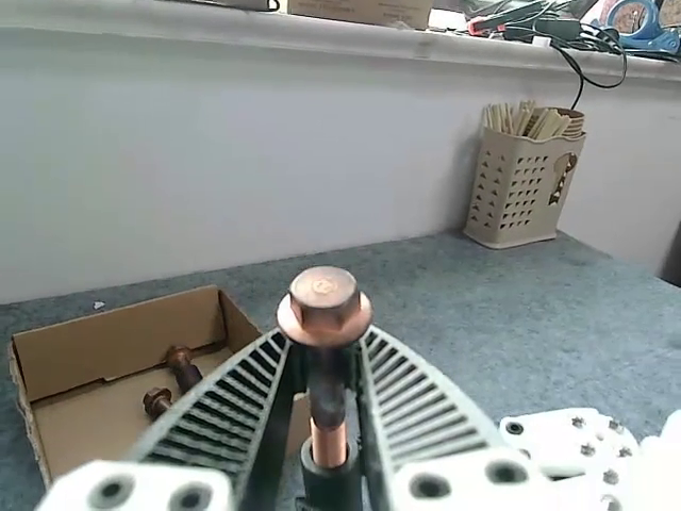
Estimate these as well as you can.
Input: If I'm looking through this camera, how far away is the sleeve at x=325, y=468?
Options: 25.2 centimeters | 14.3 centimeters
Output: 14.3 centimeters
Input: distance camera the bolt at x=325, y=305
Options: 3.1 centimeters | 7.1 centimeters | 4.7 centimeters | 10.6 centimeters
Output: 10.6 centimeters
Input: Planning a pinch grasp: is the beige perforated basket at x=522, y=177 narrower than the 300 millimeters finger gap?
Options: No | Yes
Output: Yes
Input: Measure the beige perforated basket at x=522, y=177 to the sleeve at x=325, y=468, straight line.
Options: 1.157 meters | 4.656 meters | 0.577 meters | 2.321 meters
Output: 0.577 meters
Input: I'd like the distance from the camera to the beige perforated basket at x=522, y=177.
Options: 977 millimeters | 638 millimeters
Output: 638 millimeters
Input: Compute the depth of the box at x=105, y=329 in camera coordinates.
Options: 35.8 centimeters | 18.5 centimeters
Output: 35.8 centimeters
